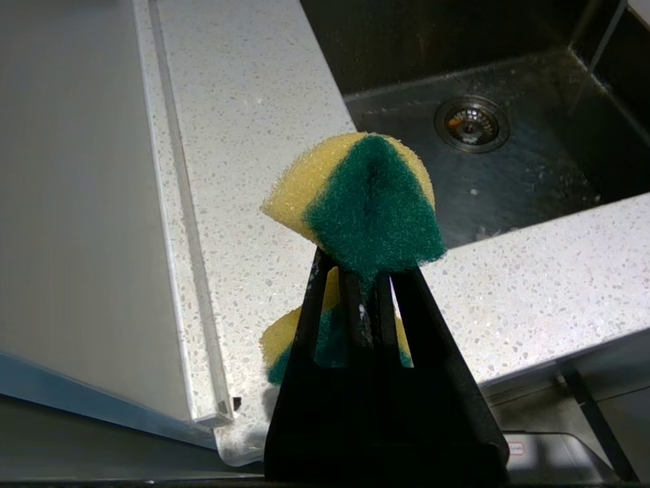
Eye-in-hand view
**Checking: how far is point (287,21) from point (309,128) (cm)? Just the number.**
15.8

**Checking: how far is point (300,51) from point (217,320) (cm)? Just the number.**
29.1

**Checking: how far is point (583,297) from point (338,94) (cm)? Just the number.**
26.9

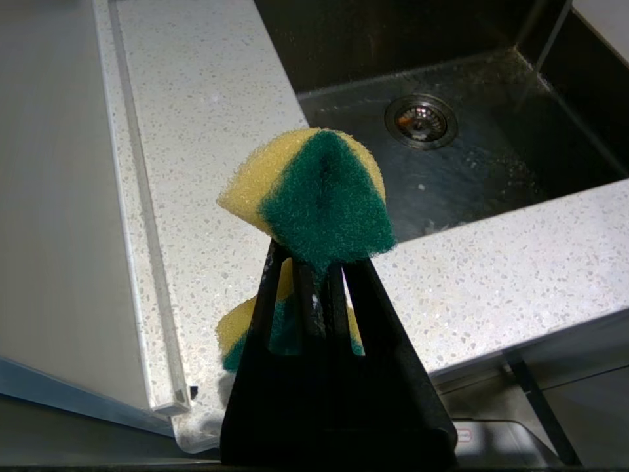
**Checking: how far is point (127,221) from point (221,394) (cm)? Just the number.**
15.7

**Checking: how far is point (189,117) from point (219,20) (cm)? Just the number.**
14.8

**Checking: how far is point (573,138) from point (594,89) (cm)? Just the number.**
10.0

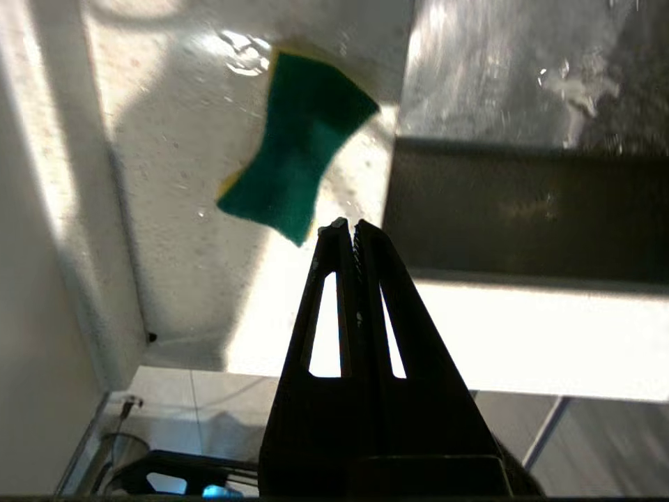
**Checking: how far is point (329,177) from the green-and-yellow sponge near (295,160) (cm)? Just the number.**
2.7

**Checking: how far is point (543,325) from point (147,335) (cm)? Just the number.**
27.6

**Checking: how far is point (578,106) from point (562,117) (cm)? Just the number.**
1.6

